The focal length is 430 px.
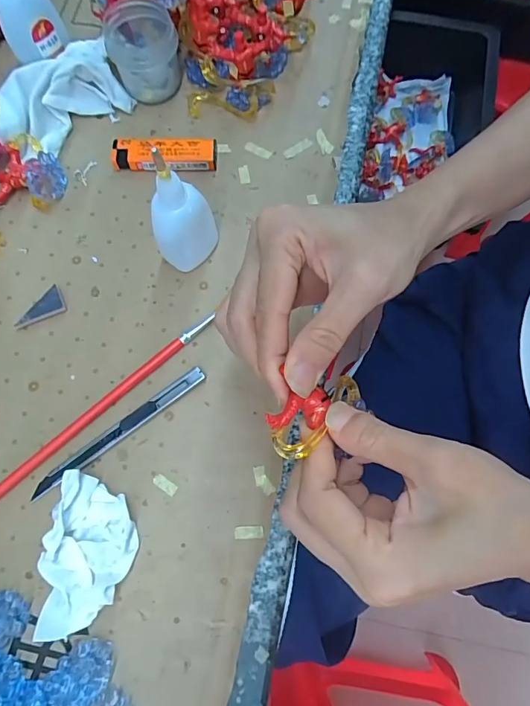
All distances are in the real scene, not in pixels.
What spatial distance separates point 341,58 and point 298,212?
271 millimetres

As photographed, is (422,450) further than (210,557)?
No

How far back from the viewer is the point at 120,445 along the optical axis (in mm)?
293

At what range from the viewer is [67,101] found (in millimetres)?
362

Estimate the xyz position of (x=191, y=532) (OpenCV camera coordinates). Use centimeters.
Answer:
(-4.8, 11.9, 27.9)

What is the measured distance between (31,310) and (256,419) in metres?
0.183

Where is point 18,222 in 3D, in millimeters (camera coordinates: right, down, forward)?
(-193, -101, 344)

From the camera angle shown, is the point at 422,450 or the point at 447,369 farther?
the point at 447,369

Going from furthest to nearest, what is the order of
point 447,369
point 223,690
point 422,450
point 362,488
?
point 447,369, point 223,690, point 362,488, point 422,450

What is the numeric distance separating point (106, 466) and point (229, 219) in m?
0.204

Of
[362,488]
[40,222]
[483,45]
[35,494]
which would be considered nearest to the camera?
[362,488]

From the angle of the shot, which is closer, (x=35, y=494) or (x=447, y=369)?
(x=35, y=494)

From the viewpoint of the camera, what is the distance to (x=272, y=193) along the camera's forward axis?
34.8 cm

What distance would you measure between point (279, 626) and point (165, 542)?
3.63 inches

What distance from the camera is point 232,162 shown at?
0.357 metres

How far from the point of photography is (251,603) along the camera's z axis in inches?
10.78

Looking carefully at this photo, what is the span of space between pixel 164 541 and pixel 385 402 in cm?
24.7

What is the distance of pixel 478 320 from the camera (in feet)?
1.271

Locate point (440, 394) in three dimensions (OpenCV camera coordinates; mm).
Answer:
(167, 41, 412)

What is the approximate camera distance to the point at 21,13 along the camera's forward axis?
1.126 feet

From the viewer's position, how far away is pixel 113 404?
0.985ft

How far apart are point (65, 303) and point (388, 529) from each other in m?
0.271

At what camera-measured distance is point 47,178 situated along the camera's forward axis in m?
0.340
